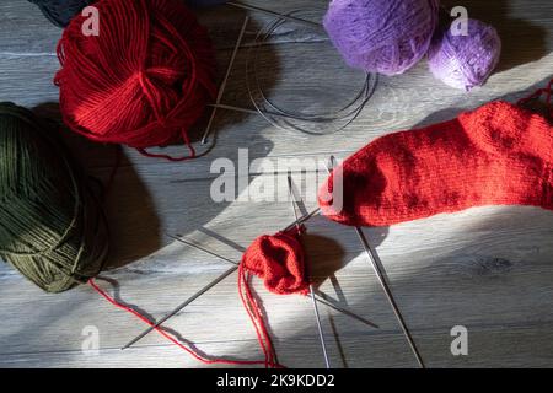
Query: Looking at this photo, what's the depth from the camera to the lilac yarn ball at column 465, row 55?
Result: 28.2 inches
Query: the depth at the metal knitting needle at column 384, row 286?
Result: 29.7 inches
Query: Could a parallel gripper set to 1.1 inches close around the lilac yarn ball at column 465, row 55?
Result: no
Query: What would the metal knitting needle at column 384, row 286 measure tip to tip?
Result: 7.7 inches
